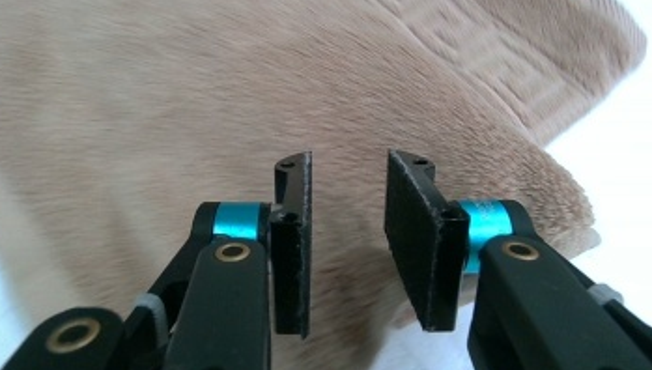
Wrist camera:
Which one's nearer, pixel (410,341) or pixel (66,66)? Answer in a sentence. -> Pixel (410,341) is closer.
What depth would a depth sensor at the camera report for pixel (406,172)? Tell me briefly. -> 9.7 centimeters or so.
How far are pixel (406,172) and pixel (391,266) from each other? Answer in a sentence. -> It comes to 6.5 centimeters.
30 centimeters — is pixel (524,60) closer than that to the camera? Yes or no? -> yes
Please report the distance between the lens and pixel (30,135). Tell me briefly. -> Close to 19.1 centimeters.
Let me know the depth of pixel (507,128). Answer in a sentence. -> I'd say 18.1 centimeters.
